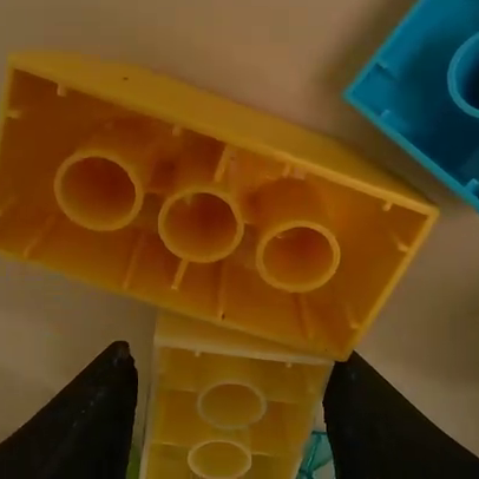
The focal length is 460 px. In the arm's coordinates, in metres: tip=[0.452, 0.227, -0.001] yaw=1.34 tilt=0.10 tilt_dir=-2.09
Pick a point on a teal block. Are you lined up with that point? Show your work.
Teal block: pixel (426, 54)
Going straight down, the gripper lands at: (226, 367)
Gap right in the picture ≈ 0.032 m
Gap up in the picture ≈ 0.062 m
Picture right, in the arm's axes = (cos(yaw), sin(yaw)) = (cos(1.34), sin(1.34)) = (0.229, 0.973)
Picture up, in the arm's axes = (-sin(yaw), cos(yaw)) = (-0.973, 0.229)
Move = gap right × picture right + gap up × picture up = 0.032 × (0.229, 0.973) + 0.062 × (-0.973, 0.229) = (-0.053, 0.045) m
Goal = tip + move = (0.452, 0.227) + (-0.053, 0.045) = (0.399, 0.272) m
Length of the move = √((-0.053)² + 0.045²) = 0.070 m
Lined up (within 0.02 m)? 0.070 ≥ 0.02, so no
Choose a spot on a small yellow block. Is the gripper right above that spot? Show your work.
Small yellow block: pixel (175, 432)
Going straight down, the gripper lands at: (226, 367)
Gap right in the picture ≈ -0.009 m
Gap up in the picture ≈ -0.007 m
Picture right, in the arm's axes = (cos(yaw), sin(yaw)) = (cos(1.34), sin(1.34)) = (0.229, 0.973)
Picture up, in the arm's axes = (-sin(yaw), cos(yaw)) = (-0.973, 0.229)
Move = gap right × picture right + gap up × picture up = -0.009 × (0.229, 0.973) + (-0.007) × (-0.973, 0.229) = (0.005, -0.010) m
Goal = tip + move = (0.452, 0.227) + (0.005, -0.010) = (0.457, 0.217) m
Length of the move = √(0.005² + (-0.010)²) = 0.011 m
Lined up (within 0.02 m)? 0.011 < 0.02, so yes
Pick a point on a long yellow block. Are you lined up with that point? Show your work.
Long yellow block: pixel (191, 111)
Going straight down, the gripper lands at: (226, 367)
Gap right in the picture ≈ -0.004 m
Gap up in the picture ≈ 0.055 m
Picture right, in the arm's axes = (cos(yaw), sin(yaw)) = (cos(1.34), sin(1.34)) = (0.229, 0.973)
Picture up, in the arm's axes = (-sin(yaw), cos(yaw)) = (-0.973, 0.229)
Move = gap right × picture right + gap up × picture up = -0.004 × (0.229, 0.973) + 0.055 × (-0.973, 0.229) = (-0.054, 0.009) m
Goal = tip + move = (0.452, 0.227) + (-0.054, 0.009) = (0.398, 0.236) m
Length of the move = √((-0.054)² + 0.009²) = 0.055 m
Lined up (within 0.02 m)? 0.055 ≥ 0.02, so no
